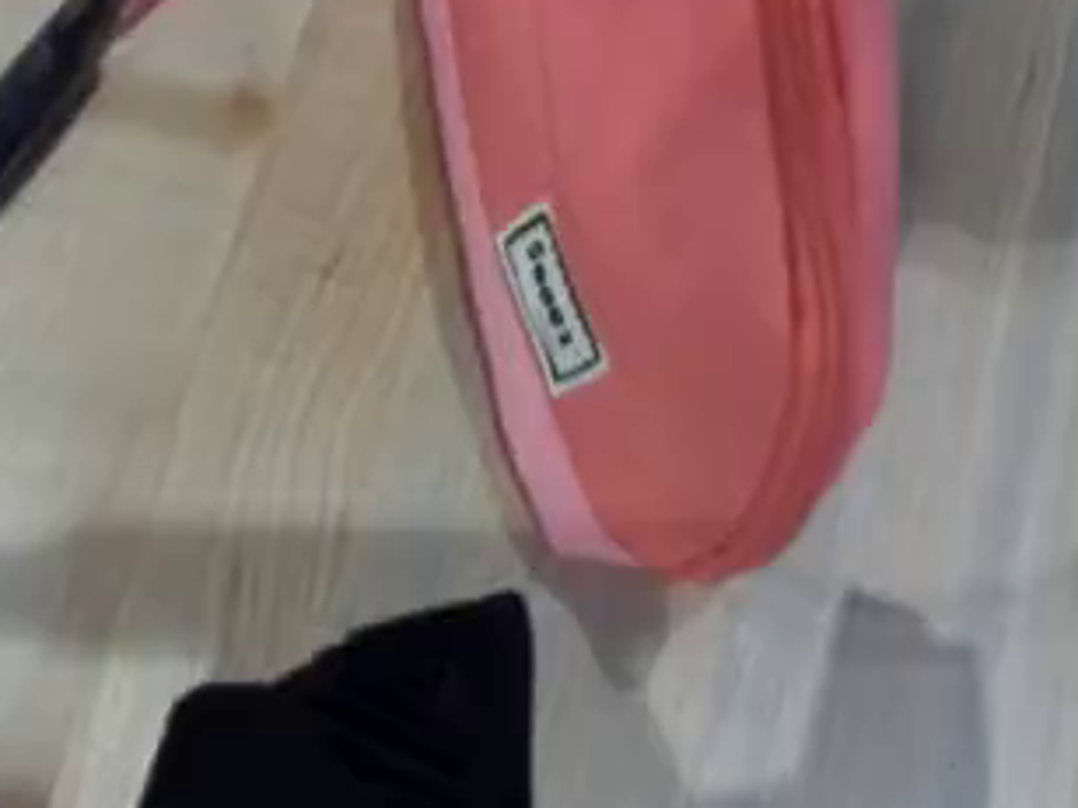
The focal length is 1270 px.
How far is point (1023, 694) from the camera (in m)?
0.318
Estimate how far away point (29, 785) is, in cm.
27.6
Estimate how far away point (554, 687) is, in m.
0.298
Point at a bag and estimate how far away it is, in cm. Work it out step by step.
Location: (649, 229)
Edges: (463, 237), (897, 237)
Apparent size = 897 - 463 = 434 px
Real size: about 9.2 cm
Distance = focal length * real size / apparent size = 1270 * 9.2 / 434 = 26.9 cm
